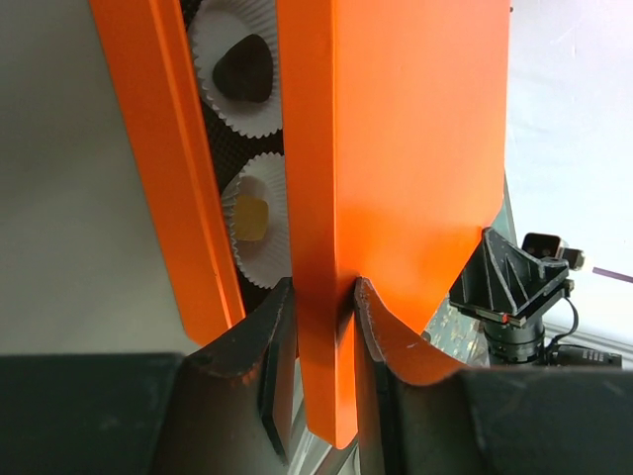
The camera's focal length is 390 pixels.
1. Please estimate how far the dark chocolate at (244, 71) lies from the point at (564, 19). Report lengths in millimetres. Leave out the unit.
417
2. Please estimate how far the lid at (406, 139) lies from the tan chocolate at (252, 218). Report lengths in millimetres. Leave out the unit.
106
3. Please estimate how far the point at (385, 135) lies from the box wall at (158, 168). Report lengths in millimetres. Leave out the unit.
101
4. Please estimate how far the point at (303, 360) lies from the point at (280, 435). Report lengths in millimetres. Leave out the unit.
52
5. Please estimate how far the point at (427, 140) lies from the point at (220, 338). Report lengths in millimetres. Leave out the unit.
136
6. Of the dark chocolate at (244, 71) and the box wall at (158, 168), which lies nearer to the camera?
box wall
